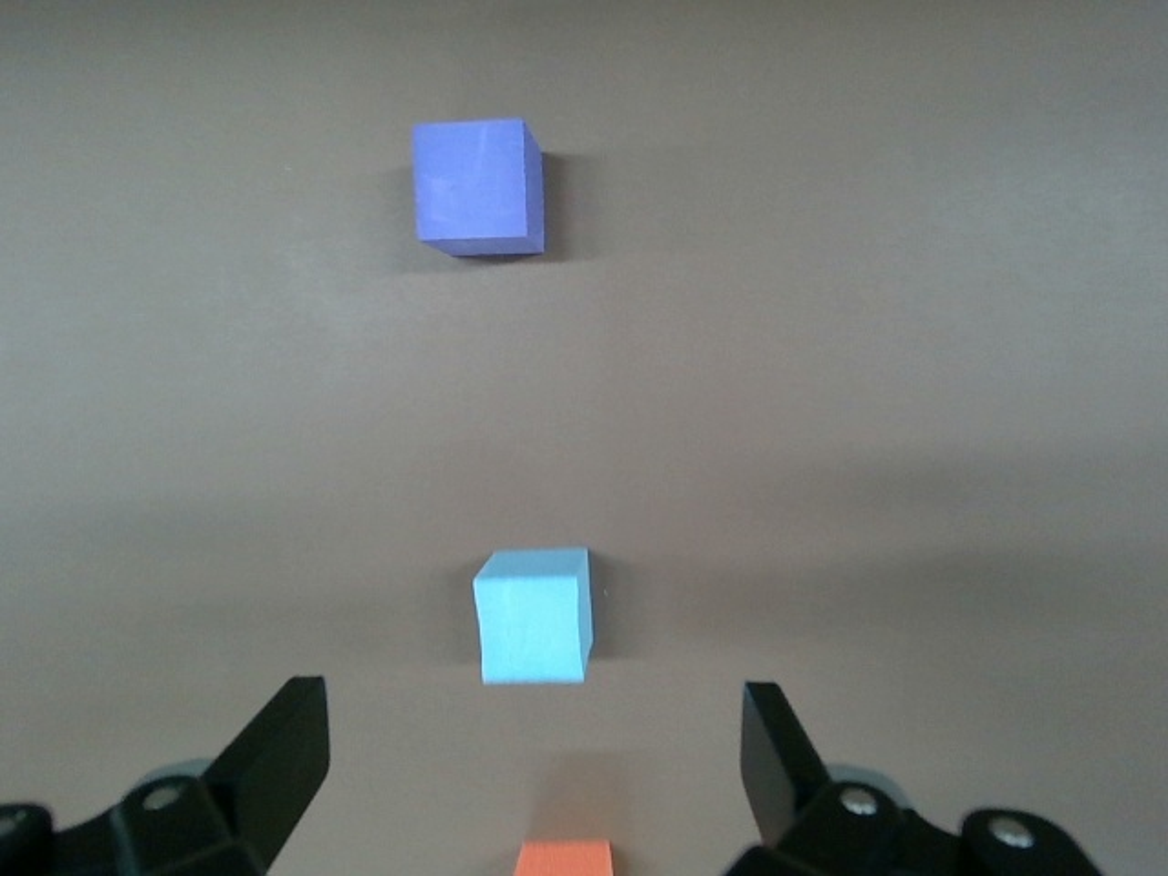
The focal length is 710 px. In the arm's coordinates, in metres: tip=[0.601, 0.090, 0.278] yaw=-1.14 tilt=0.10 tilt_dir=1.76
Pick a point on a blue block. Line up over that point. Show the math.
Blue block: at (535, 617)
Spot straight below the gripper: (611, 494)
Error right in the picture ≈ -0.039 m
Error up in the picture ≈ -0.060 m
Picture right, in the arm's axes = (cos(yaw), sin(yaw)) = (cos(-1.14), sin(-1.14)) = (0.418, -0.909)
Picture up, in the arm's axes = (-sin(yaw), cos(yaw)) = (0.909, 0.418)
Move = error right · picture right + error up · picture up = -0.039 · (0.418, -0.909) + (-0.060) · (0.909, 0.418) = (-0.071, 0.010) m
New position = tip + move = (0.601, 0.090) + (-0.071, 0.010) = (0.530, 0.100) m
Distance to move = √((-0.071)² + 0.010²) = 0.072 m
Lined up to begin with (within 0.02 m)? 0.072 ≥ 0.02, so no
